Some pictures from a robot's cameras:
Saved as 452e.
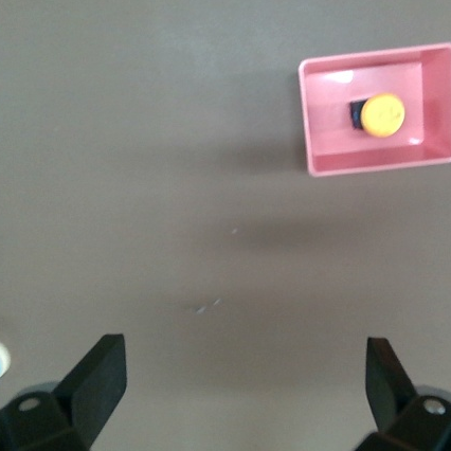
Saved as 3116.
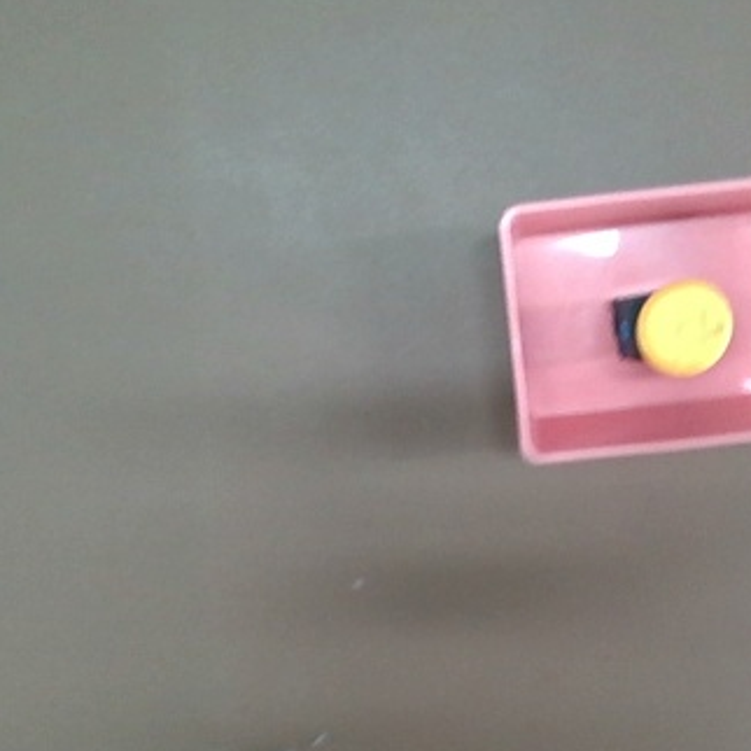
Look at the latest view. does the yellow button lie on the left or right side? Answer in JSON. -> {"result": "right"}
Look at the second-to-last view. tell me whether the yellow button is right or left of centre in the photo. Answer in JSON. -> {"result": "right"}
